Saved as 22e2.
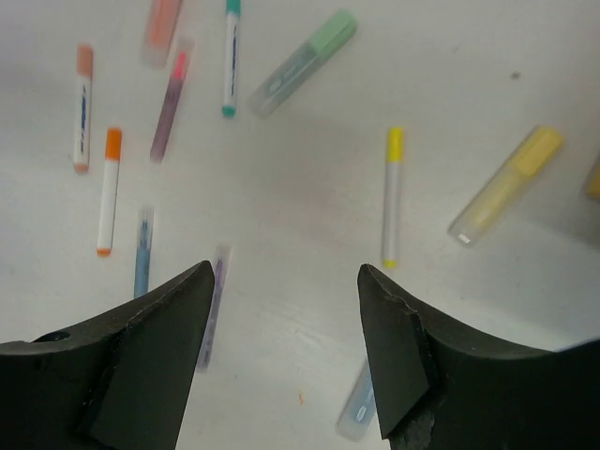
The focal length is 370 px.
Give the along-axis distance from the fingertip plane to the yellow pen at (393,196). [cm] 14.7 cm.
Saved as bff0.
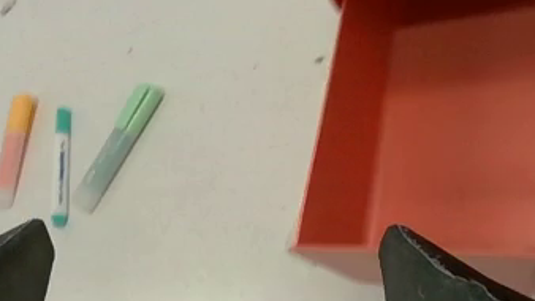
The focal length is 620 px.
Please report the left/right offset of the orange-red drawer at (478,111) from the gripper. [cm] I'd say 11.3 cm right.
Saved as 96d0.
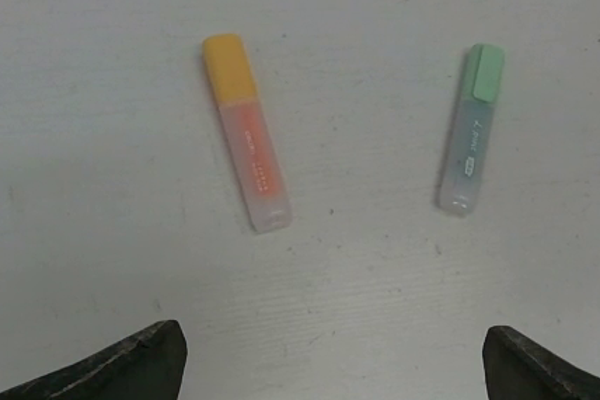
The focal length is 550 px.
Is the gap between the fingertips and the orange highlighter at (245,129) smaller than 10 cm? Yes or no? No.
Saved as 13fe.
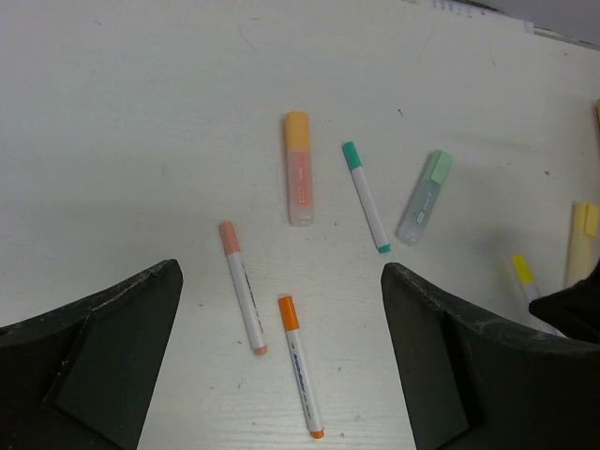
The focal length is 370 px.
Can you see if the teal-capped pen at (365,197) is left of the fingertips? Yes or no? No.
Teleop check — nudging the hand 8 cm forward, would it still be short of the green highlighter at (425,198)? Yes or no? Yes.
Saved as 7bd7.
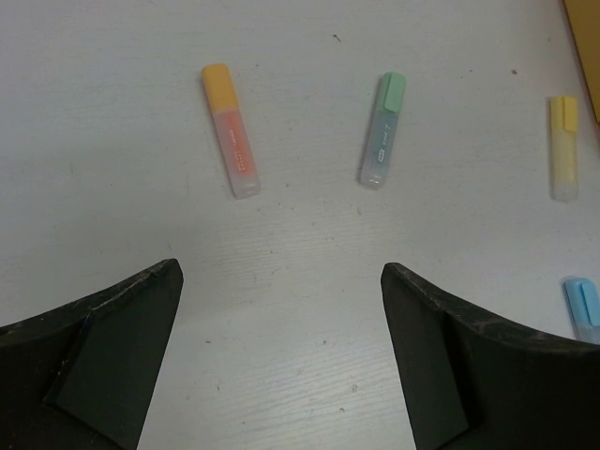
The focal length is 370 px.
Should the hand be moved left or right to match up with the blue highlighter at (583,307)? My answer: right.
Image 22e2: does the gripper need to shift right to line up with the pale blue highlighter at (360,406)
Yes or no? Yes.
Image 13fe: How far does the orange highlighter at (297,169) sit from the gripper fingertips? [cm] 22.6 cm from the fingertips.
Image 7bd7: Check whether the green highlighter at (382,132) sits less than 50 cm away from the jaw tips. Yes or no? Yes.
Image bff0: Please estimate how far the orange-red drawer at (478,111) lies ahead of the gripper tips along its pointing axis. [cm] I'd say 11.6 cm.
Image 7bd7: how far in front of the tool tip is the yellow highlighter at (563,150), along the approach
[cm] About 22.6 cm.
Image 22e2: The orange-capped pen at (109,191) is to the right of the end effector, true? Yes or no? No.
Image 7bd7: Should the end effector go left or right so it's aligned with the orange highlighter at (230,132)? From what I can see, left.
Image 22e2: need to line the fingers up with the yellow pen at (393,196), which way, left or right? Easy: right.
